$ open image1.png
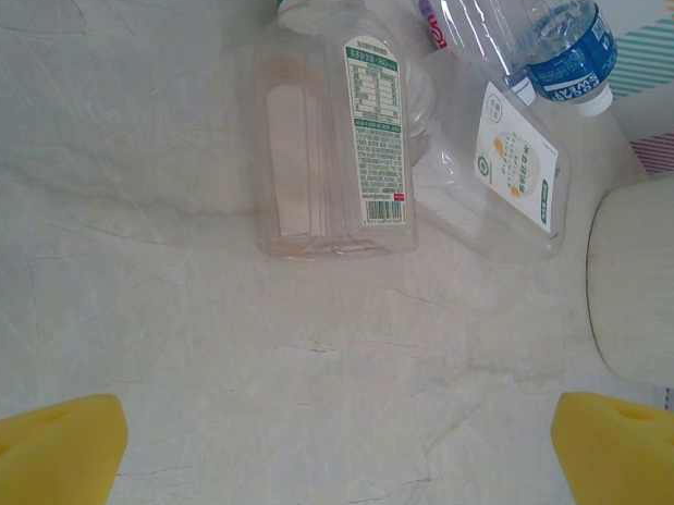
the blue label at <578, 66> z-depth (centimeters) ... 32.6
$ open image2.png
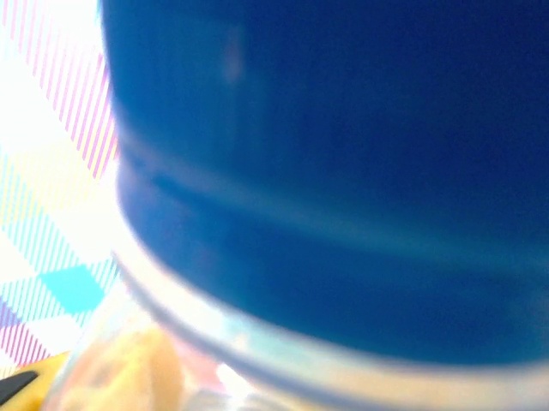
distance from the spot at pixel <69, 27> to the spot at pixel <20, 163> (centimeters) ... 18.5
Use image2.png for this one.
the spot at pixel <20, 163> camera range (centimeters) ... 41.6
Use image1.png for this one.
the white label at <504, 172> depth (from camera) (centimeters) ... 24.7
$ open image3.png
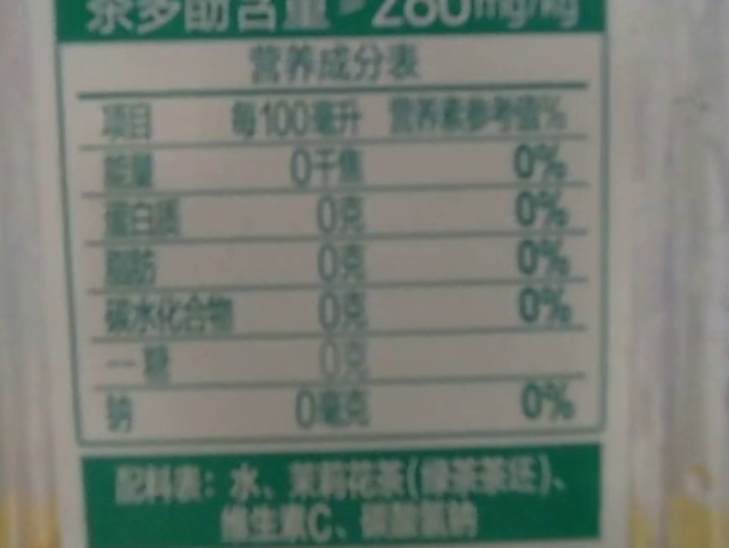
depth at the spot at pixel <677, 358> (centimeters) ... 9.8
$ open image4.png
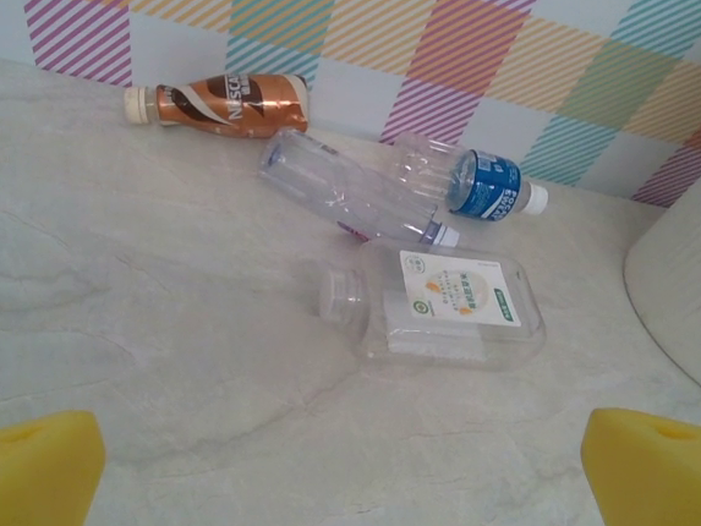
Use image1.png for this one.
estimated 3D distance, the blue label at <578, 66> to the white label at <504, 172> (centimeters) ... 15.3
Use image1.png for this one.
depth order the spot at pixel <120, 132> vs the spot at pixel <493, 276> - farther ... spot at pixel <493, 276>
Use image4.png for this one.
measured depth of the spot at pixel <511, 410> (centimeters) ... 36.9
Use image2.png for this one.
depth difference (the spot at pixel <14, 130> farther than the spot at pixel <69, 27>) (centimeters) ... 5.9
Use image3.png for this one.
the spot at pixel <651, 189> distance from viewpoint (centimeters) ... 9.6
